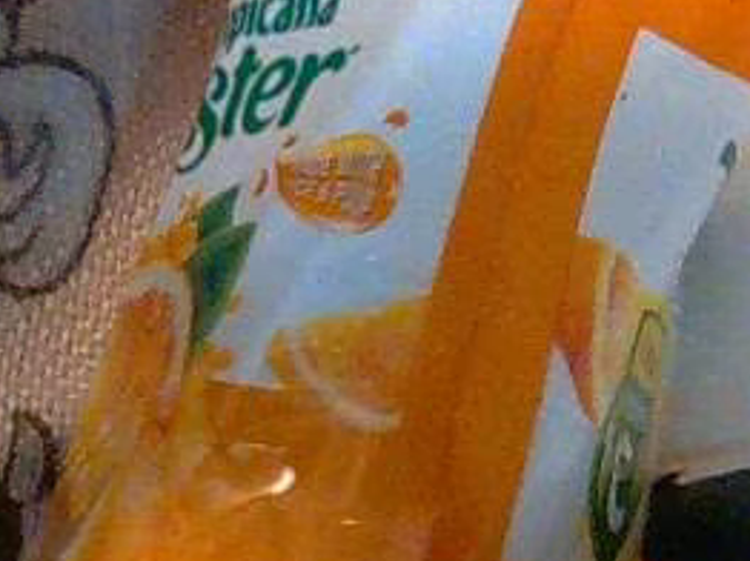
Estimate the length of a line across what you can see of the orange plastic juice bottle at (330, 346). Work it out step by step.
Actual size: about 4.7 cm
Edges: (134, 283), (652, 450)
Size in pixels = sqrt((652 - 134)^2 + (450 - 283)^2) = 544 px
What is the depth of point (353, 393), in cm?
8.9
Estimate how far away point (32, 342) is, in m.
0.11
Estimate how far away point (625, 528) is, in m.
0.09
